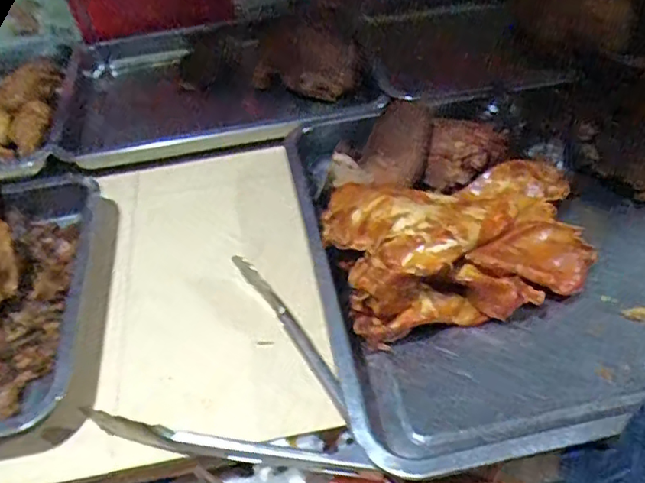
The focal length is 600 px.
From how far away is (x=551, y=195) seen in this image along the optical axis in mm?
528

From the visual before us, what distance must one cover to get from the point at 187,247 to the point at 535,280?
31.8cm

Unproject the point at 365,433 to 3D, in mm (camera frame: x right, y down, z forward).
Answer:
(27, 119, 370)

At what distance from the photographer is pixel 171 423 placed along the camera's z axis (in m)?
0.46

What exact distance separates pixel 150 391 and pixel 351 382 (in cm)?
17.8

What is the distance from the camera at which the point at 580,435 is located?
1.161 ft

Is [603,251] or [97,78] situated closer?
[603,251]

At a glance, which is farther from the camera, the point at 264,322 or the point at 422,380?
the point at 264,322

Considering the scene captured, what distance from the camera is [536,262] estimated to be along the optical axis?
48.1 cm

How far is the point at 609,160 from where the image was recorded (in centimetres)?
56.0

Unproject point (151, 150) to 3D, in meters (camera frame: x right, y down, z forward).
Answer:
(-0.187, -0.100, 0.658)

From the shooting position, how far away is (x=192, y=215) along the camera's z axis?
0.61 metres

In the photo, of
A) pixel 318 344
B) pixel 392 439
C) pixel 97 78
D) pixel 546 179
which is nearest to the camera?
pixel 392 439

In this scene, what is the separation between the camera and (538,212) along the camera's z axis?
1.684 feet

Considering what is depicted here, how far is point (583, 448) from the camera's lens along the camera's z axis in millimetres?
352

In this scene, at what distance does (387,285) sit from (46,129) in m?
0.47

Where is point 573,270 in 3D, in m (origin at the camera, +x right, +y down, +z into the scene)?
(0.205, 0.024, 0.486)

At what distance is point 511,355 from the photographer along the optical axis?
1.481 ft

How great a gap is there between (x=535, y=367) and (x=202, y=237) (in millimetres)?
325

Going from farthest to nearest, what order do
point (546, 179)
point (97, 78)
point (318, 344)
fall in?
point (97, 78), point (546, 179), point (318, 344)

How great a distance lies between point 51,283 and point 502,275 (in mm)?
380

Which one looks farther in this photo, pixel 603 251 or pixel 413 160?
pixel 413 160

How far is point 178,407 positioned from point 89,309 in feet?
0.39
